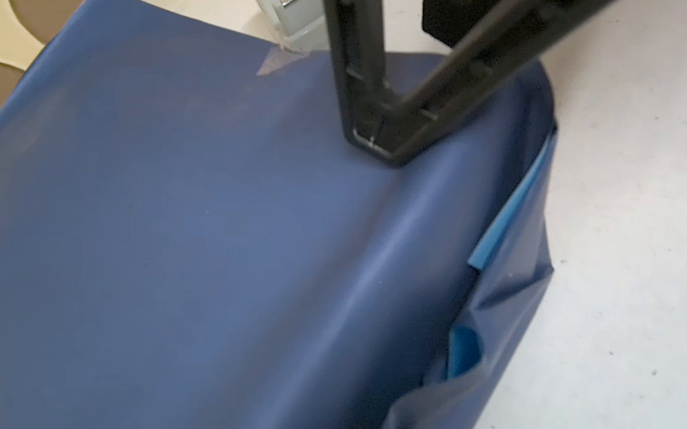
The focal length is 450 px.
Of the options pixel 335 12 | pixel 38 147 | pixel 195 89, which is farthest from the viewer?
pixel 38 147

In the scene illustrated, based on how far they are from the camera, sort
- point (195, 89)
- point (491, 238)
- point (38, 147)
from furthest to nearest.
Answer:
point (38, 147)
point (195, 89)
point (491, 238)

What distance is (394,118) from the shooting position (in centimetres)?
9.4

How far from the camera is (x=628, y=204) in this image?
6.01 inches

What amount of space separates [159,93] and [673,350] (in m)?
0.19

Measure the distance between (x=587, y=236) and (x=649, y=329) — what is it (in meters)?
0.04

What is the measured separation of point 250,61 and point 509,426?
5.63 inches

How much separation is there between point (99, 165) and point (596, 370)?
0.18 meters

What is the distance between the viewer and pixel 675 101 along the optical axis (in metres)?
0.17

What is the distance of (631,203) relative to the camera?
0.15 meters

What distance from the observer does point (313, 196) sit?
11.2 centimetres

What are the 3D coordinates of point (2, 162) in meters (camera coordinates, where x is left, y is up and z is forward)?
(0.148, 0.022, 0.215)

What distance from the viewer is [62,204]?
169 millimetres

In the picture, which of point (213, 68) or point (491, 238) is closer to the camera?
point (491, 238)

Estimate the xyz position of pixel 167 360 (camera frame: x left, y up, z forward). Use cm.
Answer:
(3.9, -3.1, 10.7)

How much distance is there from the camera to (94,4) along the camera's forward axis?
0.806 feet

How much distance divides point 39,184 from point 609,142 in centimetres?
22.7

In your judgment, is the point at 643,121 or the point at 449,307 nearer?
the point at 449,307

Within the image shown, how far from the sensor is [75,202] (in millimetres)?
165

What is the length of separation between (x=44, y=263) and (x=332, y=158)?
0.10 metres

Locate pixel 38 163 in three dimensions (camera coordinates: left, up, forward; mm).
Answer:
(122, 19, 196)

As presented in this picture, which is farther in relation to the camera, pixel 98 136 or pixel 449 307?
pixel 98 136

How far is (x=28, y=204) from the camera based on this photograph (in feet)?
0.59
